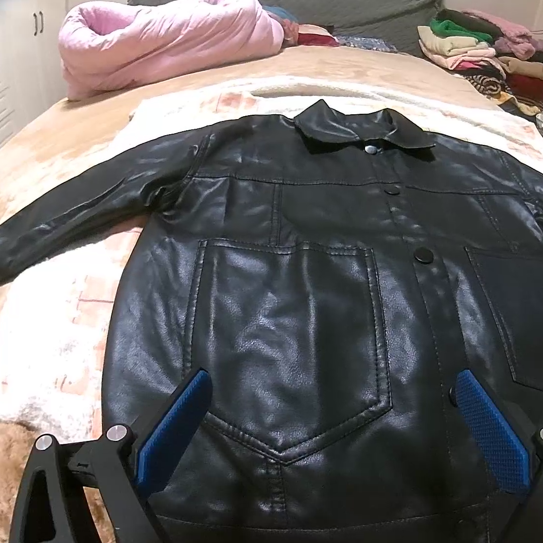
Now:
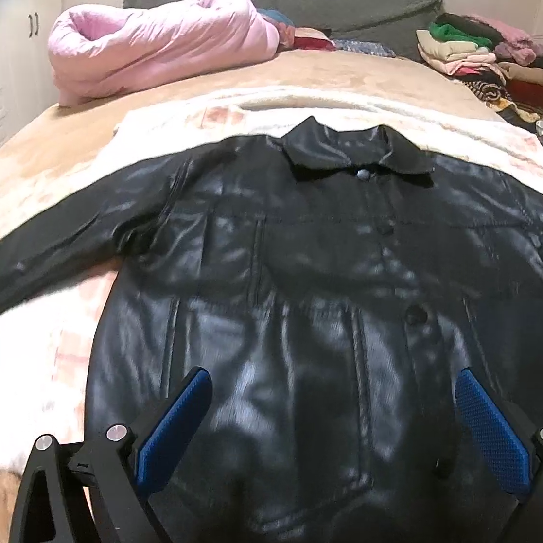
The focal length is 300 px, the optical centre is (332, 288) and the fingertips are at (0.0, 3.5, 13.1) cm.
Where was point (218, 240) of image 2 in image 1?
[240, 198]
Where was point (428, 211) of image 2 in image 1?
[431, 181]
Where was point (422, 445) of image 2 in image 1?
[436, 371]
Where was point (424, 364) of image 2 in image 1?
[434, 298]
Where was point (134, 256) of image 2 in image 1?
[160, 212]
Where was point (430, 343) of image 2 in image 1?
[438, 280]
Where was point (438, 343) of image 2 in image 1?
[445, 281]
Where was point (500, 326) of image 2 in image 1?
[501, 274]
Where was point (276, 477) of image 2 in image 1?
[298, 395]
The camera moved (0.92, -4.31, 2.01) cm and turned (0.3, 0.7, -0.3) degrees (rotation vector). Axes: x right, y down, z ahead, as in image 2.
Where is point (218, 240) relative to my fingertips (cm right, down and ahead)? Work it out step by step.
Match in image 1: (240, 198)
Lens distortion: too large to triangulate
Depth ≈ 24.8 cm
Right of the camera ≈ -10.1 cm
Down from the camera ≈ -4.3 cm
From the fingertips = (right, down, depth) − fingertips = (-10.1, -4.3, 24.8) − (0.0, 3.5, 13.1) = (-10.1, -7.8, 11.7) cm
Would the fingertips close on that exact spot? no
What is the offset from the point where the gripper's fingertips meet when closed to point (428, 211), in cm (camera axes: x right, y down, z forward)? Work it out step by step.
Match in image 1: (431, 181)
Lens distortion: too large to triangulate
Depth ≈ 31.7 cm
Right of the camera ≈ 10.7 cm
Down from the camera ≈ -8.6 cm
From the fingertips = (right, down, depth) − fingertips = (10.7, -8.6, 31.7) − (0.0, 3.5, 13.1) = (10.7, -12.1, 18.6) cm
Would the fingertips close on that exact spot? no
